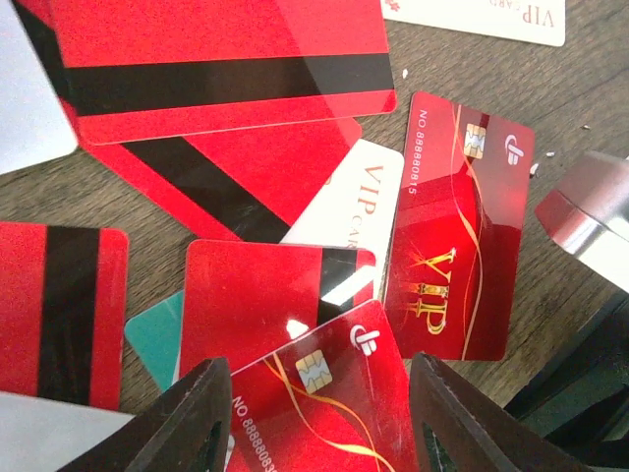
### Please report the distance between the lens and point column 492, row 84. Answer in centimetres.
Approximately 13.3 centimetres.

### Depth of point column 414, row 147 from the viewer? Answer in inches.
Depth: 4.8 inches.

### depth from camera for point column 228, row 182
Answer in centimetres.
It's about 10.1 centimetres away.

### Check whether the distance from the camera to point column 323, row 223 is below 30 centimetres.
Yes.

